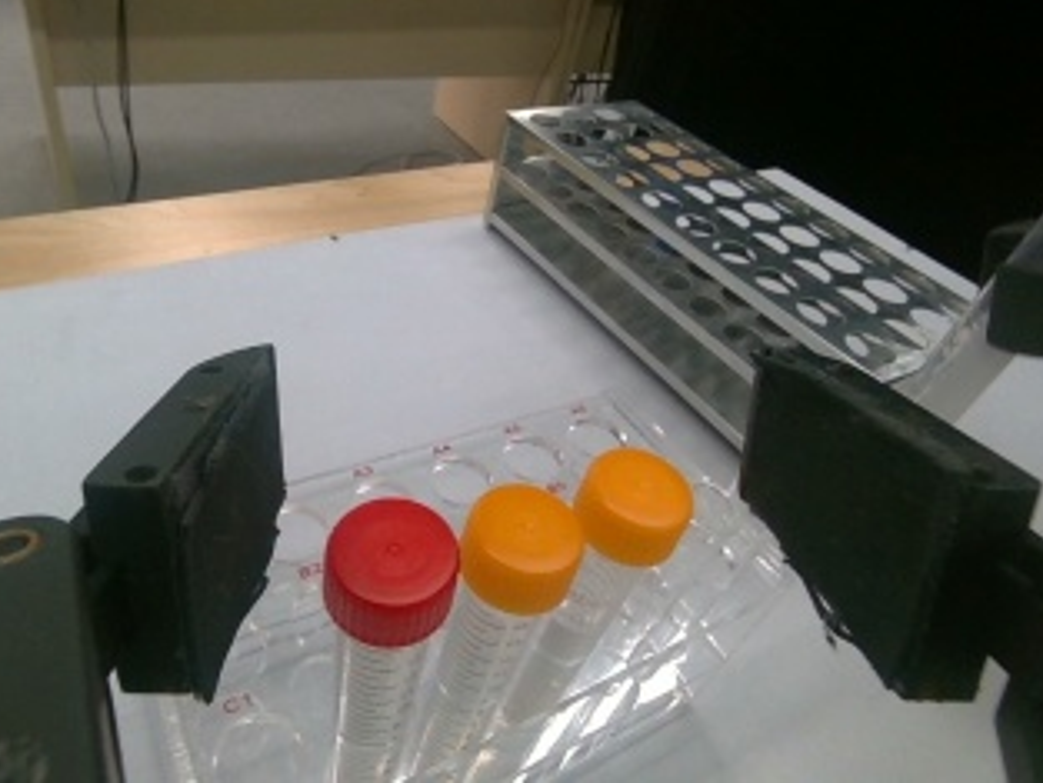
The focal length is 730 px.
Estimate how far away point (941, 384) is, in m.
0.199
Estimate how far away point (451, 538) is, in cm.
11.1
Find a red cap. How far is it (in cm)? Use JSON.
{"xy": [394, 548], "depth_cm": 10.8}
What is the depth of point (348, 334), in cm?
35.1
